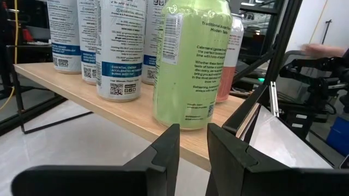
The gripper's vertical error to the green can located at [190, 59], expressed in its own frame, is 1.4 in up.
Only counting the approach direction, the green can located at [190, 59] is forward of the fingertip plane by 1.9 in.
